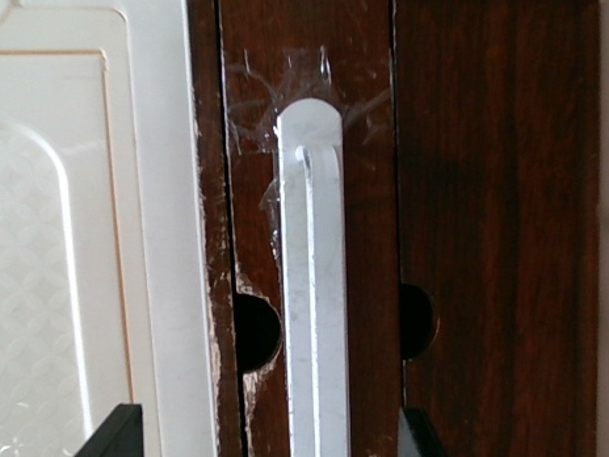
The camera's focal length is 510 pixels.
Measured from the camera, the spot at pixel [524, 288] is 26.9 centimeters away.
From the viewpoint of this photo, the spot at pixel [37, 331] is 24.4 centimeters away.
From where the picture was taken, the spot at pixel [313, 419] is about 24.4 centimeters away.
From the viewpoint of this photo, the spot at pixel [597, 327] is 28.1 centimeters away.
Along the camera's viewing axis, the spot at pixel [206, 307] is 24.8 centimeters out.
The distance separating the spot at pixel [206, 307] and the spot at pixel [597, 327] is roughly 21.4 centimeters.
